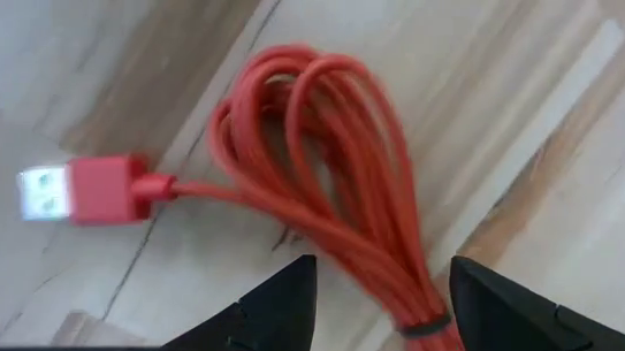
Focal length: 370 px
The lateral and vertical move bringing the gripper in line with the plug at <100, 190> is 6.5 cm to the left and 3.1 cm up.
